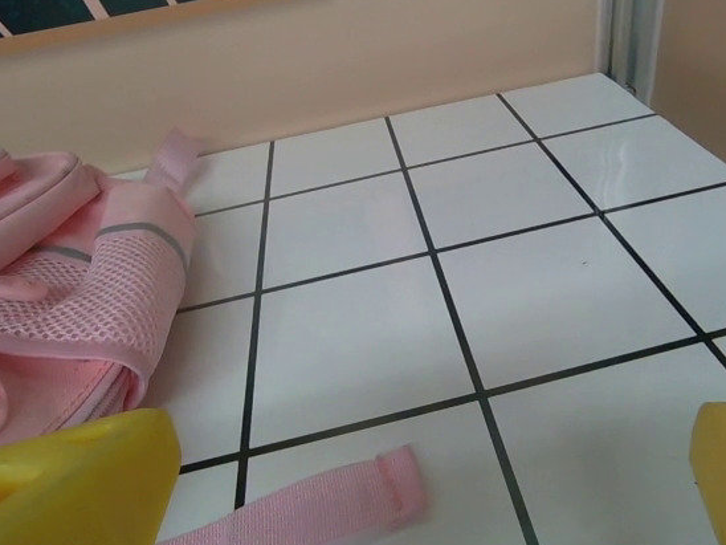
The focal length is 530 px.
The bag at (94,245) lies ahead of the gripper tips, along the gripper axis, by 14.9cm.
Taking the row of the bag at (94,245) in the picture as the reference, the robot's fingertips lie below it.
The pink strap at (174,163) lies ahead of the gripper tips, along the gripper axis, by 34.5cm.
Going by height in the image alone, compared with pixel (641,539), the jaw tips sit higher.
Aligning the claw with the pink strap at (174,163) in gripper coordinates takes 20.8cm to the left and 6.2cm down.
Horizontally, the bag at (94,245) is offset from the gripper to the left.
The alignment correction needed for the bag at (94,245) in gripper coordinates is 15.6cm to the left and 3.8cm down.
